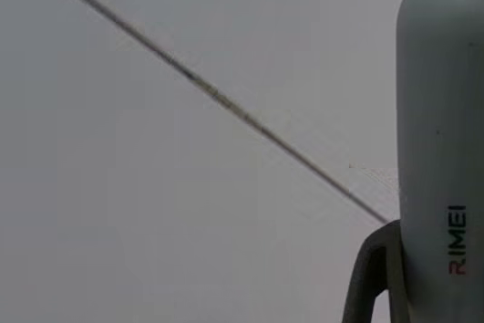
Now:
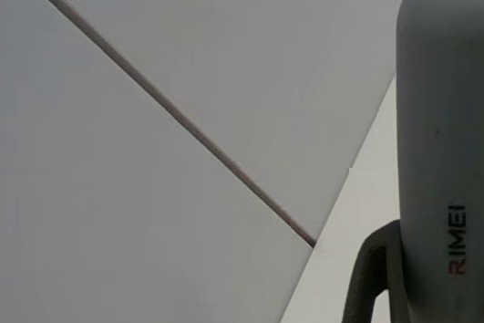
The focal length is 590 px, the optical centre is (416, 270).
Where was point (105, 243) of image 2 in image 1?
[320, 267]
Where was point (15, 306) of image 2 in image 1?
[284, 310]
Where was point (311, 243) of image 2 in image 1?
hidden
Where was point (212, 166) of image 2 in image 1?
[367, 208]
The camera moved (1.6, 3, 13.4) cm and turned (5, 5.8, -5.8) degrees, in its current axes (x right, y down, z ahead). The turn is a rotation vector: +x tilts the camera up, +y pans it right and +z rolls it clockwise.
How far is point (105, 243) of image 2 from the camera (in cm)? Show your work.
Same point in image 1: (320, 267)
Lens distortion: small
Without the rotation = (320, 267) rotated by (-5, -5.8, 5.8) degrees = (255, 306)
Shift in x = 255 - 105 = 150 px
Pixels from centre = 255 - 416 = -161 px
Depth = (focal length * move right - pixels from centre * move ahead) / shift = (590 * 1.6 - (-161) * 13.4) / 150 = (944 - (-2157.4)) / 150 = 3101.4 / 150 = 20.7 cm
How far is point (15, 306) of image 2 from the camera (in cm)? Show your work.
Same point in image 1: (284, 310)
Lens distortion: small
Without the rotation = (284, 310) rotated by (-5, -5.8, 5.8) degrees = (212, 347)
Shift in x = 212 - 15 = 197 px
Pixels from centre = 212 - 416 = -204 px
Depth = (focal length * move right - pixels from centre * move ahead) / shift = (590 * 1.6 - (-204) * 13.4) / 197 = (944 - (-2733.6)) / 197 = 3677.6 / 197 = 18.7 cm
